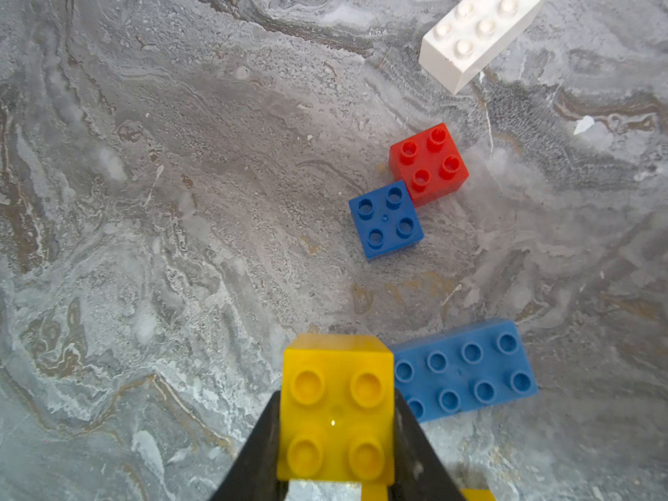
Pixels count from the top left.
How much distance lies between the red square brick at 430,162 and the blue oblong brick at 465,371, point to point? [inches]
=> Around 4.0 in
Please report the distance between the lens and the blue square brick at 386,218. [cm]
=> Around 14.8 cm
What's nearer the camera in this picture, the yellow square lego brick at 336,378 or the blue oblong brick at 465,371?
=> The yellow square lego brick
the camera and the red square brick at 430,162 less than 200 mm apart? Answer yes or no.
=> Yes
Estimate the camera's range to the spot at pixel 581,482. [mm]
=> Around 133 mm
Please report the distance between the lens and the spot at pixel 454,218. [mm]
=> Around 161 mm
